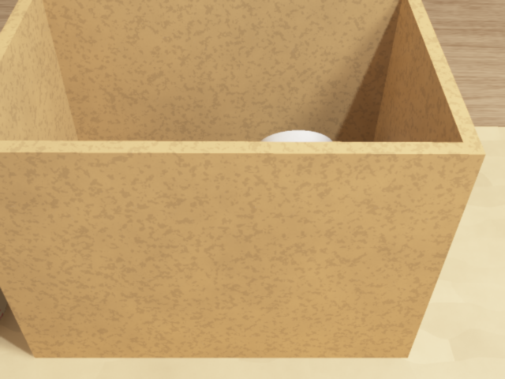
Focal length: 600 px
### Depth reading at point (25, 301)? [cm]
42.5

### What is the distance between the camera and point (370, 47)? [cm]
49.9

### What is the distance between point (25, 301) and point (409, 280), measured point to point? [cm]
26.9

